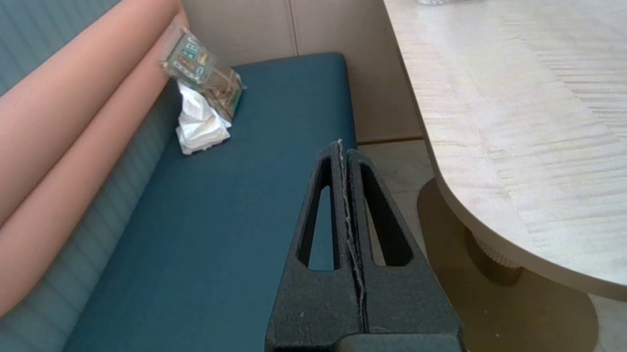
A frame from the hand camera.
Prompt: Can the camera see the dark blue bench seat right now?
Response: Yep.

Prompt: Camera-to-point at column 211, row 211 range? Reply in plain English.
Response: The point at column 211, row 211 lies at roughly 0.87 metres from the camera.

